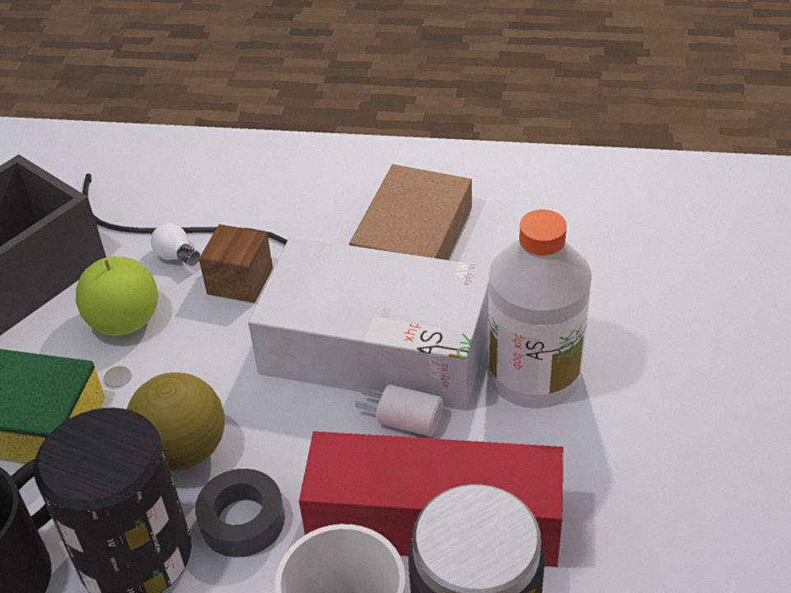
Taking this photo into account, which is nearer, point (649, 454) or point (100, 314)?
point (649, 454)

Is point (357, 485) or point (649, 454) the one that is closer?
point (357, 485)

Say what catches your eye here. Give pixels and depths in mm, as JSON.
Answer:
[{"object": "block", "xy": [416, 474], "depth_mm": 713}, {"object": "cube", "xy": [236, 263], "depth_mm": 875}]

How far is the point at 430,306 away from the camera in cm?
81.2

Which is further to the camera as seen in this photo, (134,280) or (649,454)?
(134,280)

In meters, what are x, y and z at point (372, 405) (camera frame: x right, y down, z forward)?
(-0.016, 0.076, 0.806)

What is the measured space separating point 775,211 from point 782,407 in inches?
8.28

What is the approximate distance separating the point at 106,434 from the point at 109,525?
5.4 cm

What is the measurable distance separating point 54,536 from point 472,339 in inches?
12.10

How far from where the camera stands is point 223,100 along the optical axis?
2.28 m

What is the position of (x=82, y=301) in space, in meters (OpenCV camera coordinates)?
(-0.231, 0.004, 0.852)

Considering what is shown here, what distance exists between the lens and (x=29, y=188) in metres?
0.95

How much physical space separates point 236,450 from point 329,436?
96mm

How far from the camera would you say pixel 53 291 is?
913 millimetres

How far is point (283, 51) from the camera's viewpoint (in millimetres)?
2393

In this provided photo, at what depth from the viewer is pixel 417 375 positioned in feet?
2.63

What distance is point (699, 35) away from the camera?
236.4 cm

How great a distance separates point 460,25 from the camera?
243.0cm
